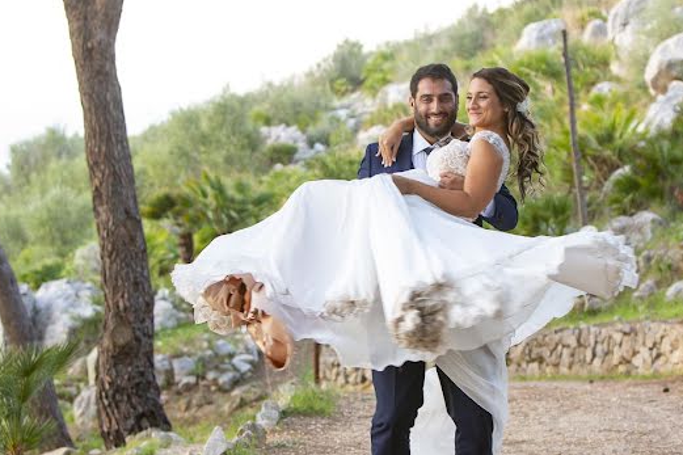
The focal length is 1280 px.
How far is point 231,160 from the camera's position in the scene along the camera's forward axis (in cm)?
3923

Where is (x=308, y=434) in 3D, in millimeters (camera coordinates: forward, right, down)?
(10026, -254, 1617)

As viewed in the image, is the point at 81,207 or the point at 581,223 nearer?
the point at 581,223

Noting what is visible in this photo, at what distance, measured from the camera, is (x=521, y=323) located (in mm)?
4518

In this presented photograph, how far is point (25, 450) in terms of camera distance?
1047 centimetres

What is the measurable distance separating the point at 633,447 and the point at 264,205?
671 inches

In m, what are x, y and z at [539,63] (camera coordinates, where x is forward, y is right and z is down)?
(33.28, 5.20, -4.31)

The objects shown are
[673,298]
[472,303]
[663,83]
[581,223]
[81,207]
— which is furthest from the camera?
[81,207]

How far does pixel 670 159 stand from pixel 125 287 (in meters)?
10.4

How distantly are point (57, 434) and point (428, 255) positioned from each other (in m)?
10.1

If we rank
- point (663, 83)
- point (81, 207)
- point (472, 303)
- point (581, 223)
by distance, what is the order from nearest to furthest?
point (472, 303)
point (581, 223)
point (663, 83)
point (81, 207)

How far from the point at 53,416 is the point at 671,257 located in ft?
26.4

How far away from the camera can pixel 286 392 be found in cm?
1319

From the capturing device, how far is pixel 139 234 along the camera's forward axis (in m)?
12.4

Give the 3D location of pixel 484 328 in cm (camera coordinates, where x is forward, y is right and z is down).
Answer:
(441, 50, 35)

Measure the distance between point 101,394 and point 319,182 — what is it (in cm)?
808

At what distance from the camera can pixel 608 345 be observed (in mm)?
15094

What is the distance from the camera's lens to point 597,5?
41.4 metres

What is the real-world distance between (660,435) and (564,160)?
41.4 feet

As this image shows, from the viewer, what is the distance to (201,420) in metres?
18.3

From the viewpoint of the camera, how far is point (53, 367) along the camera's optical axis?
10252 mm

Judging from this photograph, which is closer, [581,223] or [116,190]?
[116,190]
